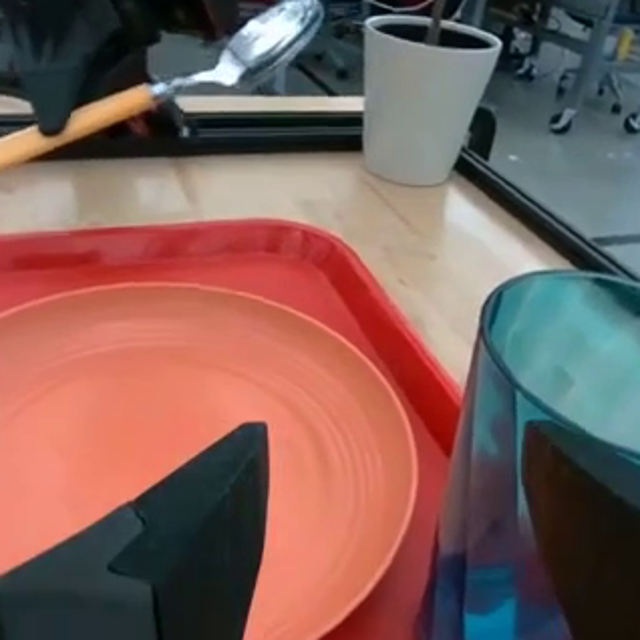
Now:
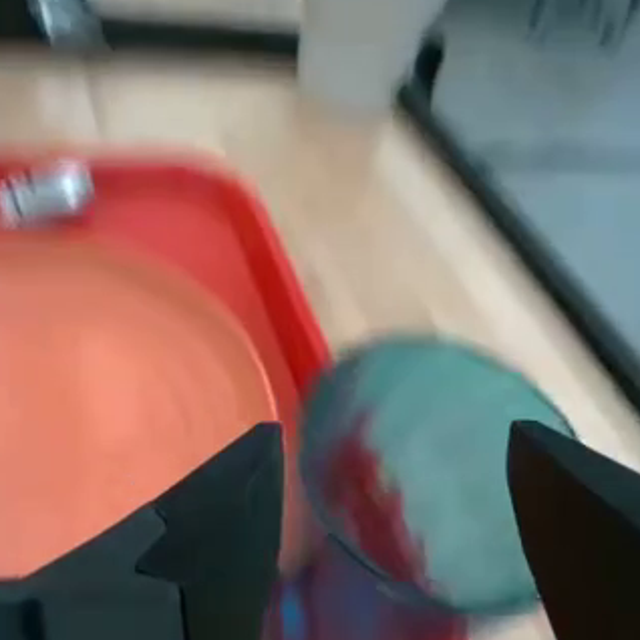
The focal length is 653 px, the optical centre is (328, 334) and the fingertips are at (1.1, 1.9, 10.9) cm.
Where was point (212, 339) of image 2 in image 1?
[326, 361]
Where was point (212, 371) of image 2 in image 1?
[334, 391]
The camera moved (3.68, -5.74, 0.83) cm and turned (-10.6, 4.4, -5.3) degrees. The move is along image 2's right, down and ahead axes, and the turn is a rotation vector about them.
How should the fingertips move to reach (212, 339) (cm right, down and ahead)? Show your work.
In image 1: (326, 361)
Lens distortion: small
Corrected for the turn = (326, 361) rotated by (10.6, -4.4, 5.3) degrees = (279, 237)
Parallax in y = 237 - 339 = -102 px
Pixels from centre = 237 - 334 = -97 px
Depth = (focal length × move down - pixels from centre × move ahead) / parallax = (653 × (-5.74) - (-97) × 0.83) / (-102) = (-3748.22 - (-80.51)) / (-102) = -3667.71 / (-102) = 36.0 cm
Right of the camera = (x - centre x) × depth / focal length = (212 - 328) × 36.0 / 653 = -6.4 cm
Down from the camera = (y - centre y) × depth / focal length = (339 - 334) × 36.0 / 653 = 0.3 cm
From the fingertips = (right, down, depth) - fingertips = (-6.4, 0.3, 36.0) - (1.1, 1.9, 10.9) = (-7.5, -1.6, 25.1) cm
Would the fingertips close on that exact spot? no
